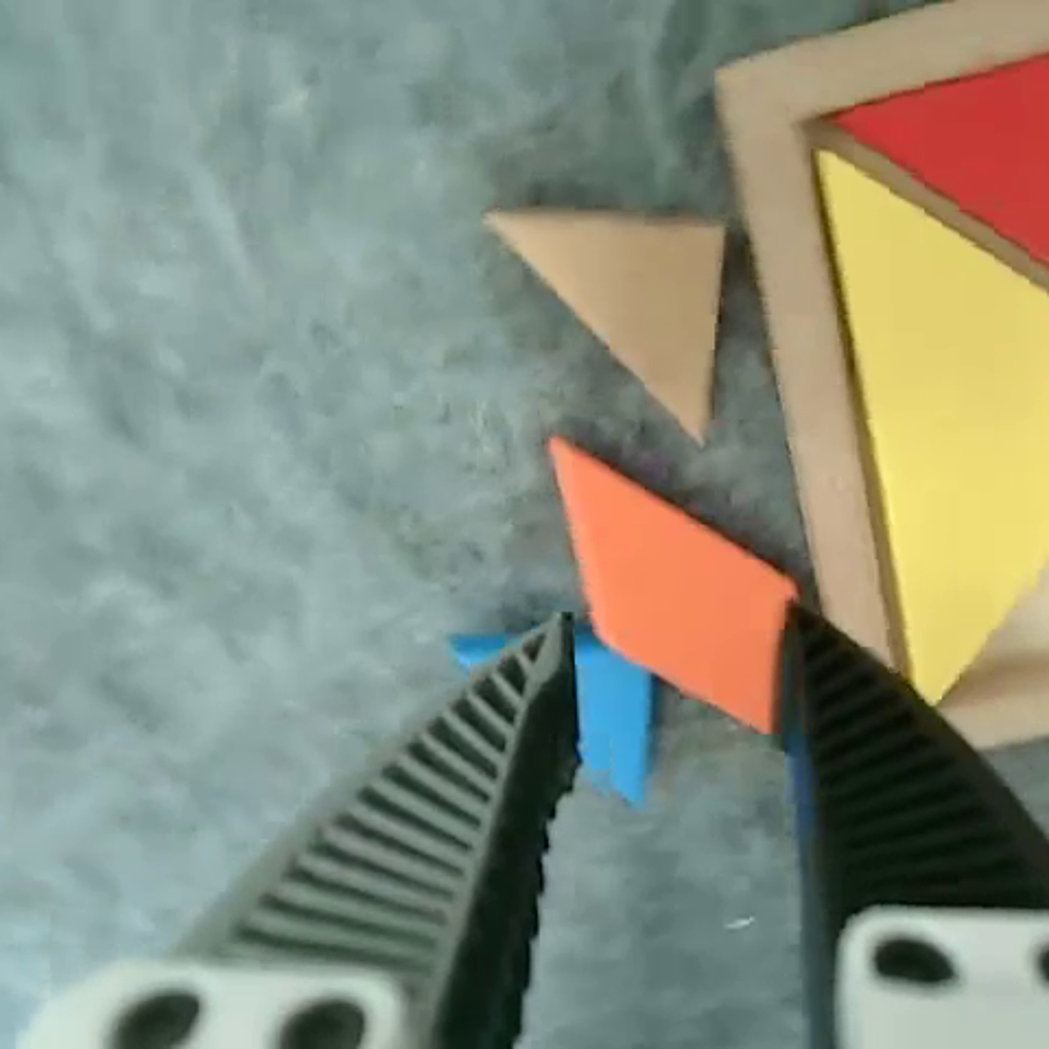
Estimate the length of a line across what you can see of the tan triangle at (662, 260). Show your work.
Actual size ≈ 2.2 cm
Opposite edges: (591, 329), (706, 219)
Apparent size = √((706 − 591)² + (329 − 219)²) = 159 px
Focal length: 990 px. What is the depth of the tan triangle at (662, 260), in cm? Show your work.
Depth = focal length × actual size / apparent size = 990 × 2.2 / 159 = 13.7 cm
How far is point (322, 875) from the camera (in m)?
0.085
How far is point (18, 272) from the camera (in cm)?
14.1
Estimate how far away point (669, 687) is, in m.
0.172
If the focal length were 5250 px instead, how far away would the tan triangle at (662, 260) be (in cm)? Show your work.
Depth = focal length × actual size / apparent size = 5250 × 2.2 / 159 = 72.6 cm
